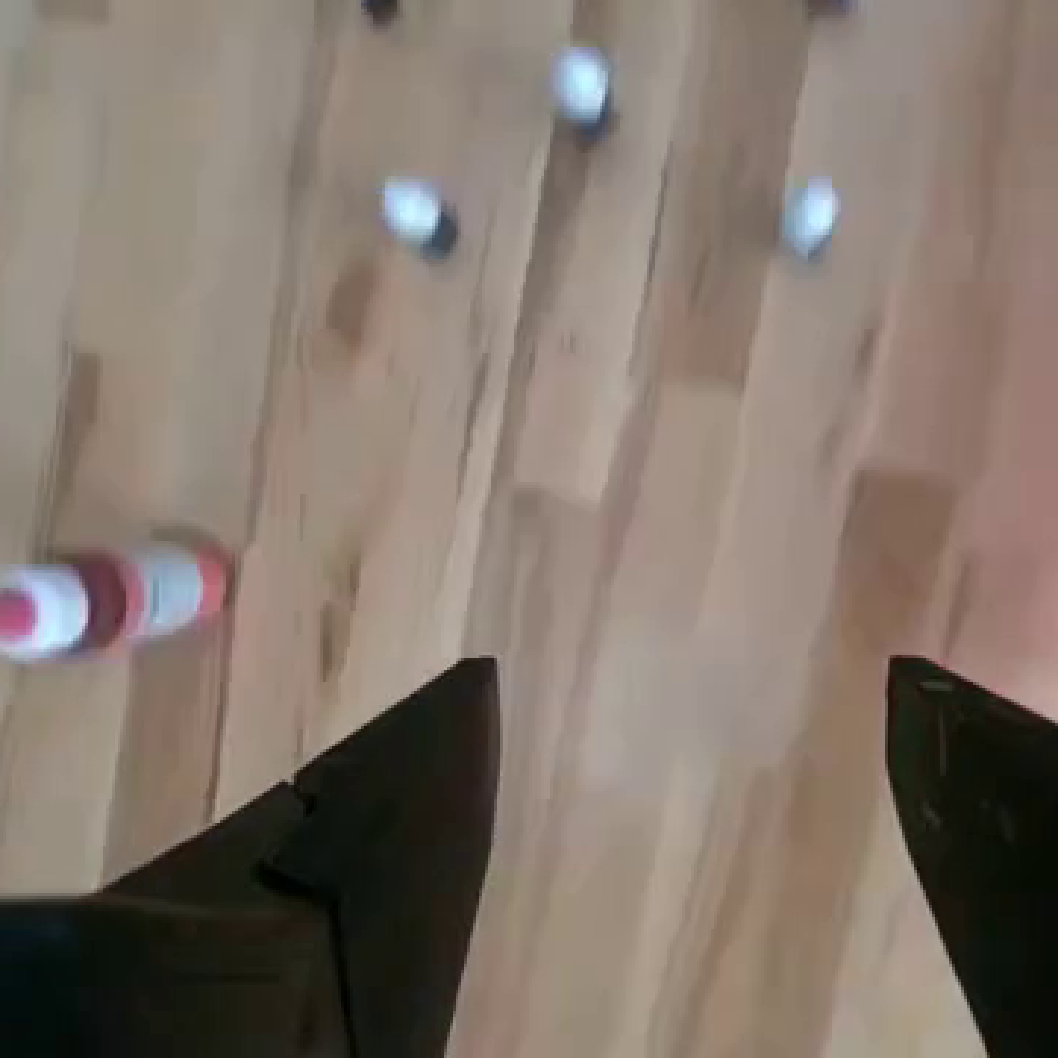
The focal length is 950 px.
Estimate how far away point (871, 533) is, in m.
0.35
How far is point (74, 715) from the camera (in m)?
0.38
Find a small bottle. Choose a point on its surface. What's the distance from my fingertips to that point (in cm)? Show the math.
Where the fingertips would meet: at (705, 693), depth ≈ 10.9 cm
Small bottle: at (98, 601), depth ≈ 29.8 cm
Forward = object depth − fingertip depth = 29.8 − 10.9 = 18.9 cm
Right of the fingertips ≈ -17.3 cm
Down from the fingertips ≈ 0.3 cm
Total distance = √(forward² + right² + down²) = √(18.9² + (-17.3)² + 0.3²) = 25.6 cm
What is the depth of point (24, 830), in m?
0.39
